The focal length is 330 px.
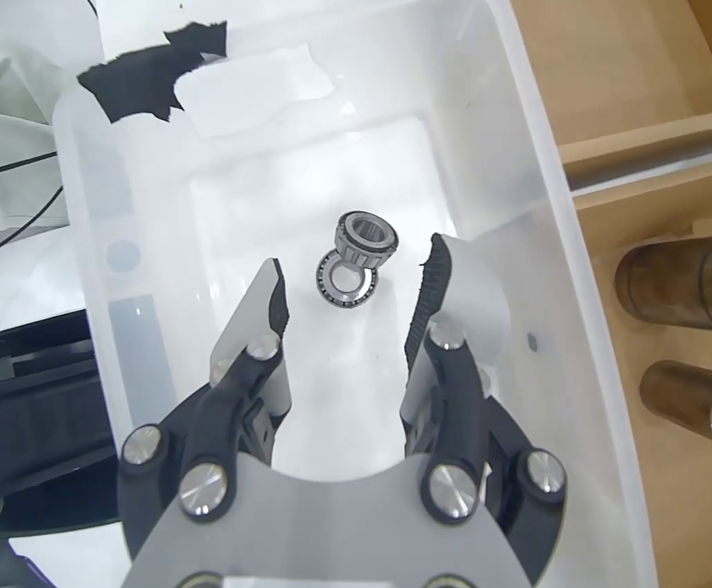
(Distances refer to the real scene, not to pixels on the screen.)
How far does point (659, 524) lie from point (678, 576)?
1.81 inches

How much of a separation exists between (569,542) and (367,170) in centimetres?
24.1

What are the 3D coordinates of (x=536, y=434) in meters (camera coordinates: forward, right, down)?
(0.189, 0.099, 0.077)

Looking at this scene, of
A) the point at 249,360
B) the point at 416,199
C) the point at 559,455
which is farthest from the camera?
the point at 416,199

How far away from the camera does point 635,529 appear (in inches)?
4.92

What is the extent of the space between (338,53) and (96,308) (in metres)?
0.154

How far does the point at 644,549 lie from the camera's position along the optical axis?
0.125 m

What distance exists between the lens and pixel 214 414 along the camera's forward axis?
0.239 feet

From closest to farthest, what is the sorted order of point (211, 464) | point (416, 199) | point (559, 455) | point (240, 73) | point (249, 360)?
1. point (211, 464)
2. point (249, 360)
3. point (240, 73)
4. point (559, 455)
5. point (416, 199)

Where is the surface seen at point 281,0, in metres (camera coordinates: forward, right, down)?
(0.212, -0.054, -0.212)

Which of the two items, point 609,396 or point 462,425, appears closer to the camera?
point 462,425

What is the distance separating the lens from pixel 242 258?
0.711 feet

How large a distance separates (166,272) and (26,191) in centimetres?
38.3

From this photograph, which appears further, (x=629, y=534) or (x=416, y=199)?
(x=416, y=199)

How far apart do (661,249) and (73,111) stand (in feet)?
1.011

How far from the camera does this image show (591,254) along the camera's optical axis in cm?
21.0

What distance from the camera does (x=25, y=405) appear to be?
1.531 feet

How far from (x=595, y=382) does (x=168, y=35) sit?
0.212 meters

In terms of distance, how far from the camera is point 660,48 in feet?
0.664

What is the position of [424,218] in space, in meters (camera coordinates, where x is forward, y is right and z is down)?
(0.212, 0.044, -0.049)

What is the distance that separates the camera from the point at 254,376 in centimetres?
8.2

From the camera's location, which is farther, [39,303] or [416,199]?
[39,303]

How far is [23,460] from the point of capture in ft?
1.512
